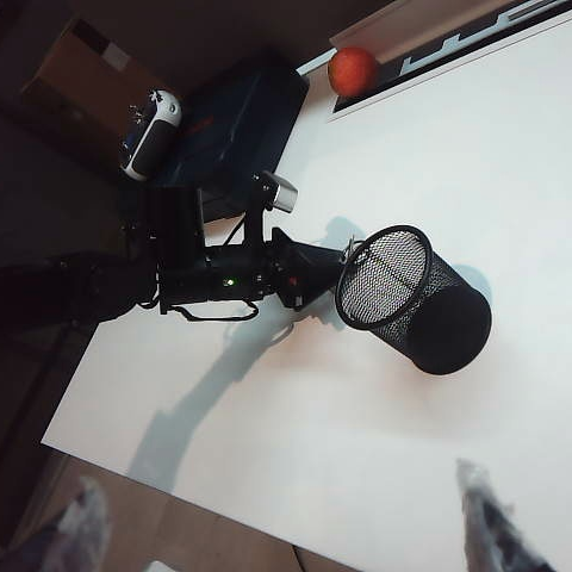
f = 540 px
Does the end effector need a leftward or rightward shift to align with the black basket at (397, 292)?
right
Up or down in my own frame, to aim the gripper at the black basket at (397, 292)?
down
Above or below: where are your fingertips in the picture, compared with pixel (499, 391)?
below
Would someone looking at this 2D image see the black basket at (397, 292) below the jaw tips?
no
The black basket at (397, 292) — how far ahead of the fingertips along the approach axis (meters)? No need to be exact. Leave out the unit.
0.32
